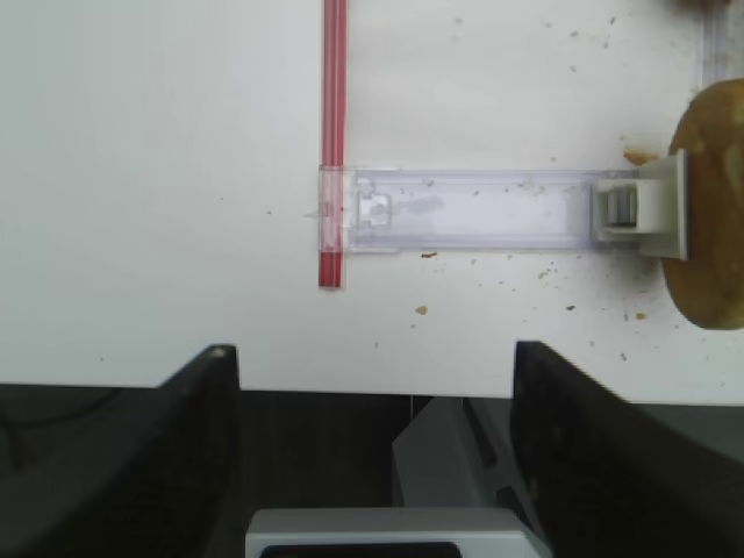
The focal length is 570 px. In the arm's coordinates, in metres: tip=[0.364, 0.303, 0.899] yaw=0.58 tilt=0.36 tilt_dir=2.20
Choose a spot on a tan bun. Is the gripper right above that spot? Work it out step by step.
Tan bun: pixel (706, 284)
Where the gripper would land: (378, 308)
Error right in the picture ~ 0.110 m
Error up in the picture ~ 0.015 m
Picture right, in the arm's axes = (cos(yaw), sin(yaw)) = (cos(0.58), sin(0.58)) = (0.836, 0.548)
Picture up, in the arm's axes = (-sin(yaw), cos(yaw)) = (-0.548, 0.836)
Move = error right * picture right + error up * picture up = 0.110 * (0.836, 0.548) + 0.015 * (-0.548, 0.836) = (0.084, 0.073) m
New position = tip + move = (0.364, 0.303) + (0.084, 0.073) = (0.448, 0.376) m
Distance to move = sqrt(0.084**2 + 0.073**2) = 0.111 m
Lined up (within 0.02 m)? 0.111 >= 0.02, so no
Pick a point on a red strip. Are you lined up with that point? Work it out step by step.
Red strip: pixel (331, 124)
Where the gripper would land: (378, 308)
Error right in the picture ~ -0.021 m
Error up in the picture ~ 0.083 m
Picture right, in the arm's axes = (cos(yaw), sin(yaw)) = (cos(0.58), sin(0.58)) = (0.836, 0.548)
Picture up, in the arm's axes = (-sin(yaw), cos(yaw)) = (-0.548, 0.836)
Move = error right * picture right + error up * picture up = -0.021 * (0.836, 0.548) + 0.083 * (-0.548, 0.836) = (-0.063, 0.058) m
New position = tip + move = (0.364, 0.303) + (-0.063, 0.058) = (0.301, 0.361) m
Distance to move = sqrt((-0.063)**2 + 0.058**2) = 0.086 m
Lined up (within 0.02 m)? 0.086 >= 0.02, so no
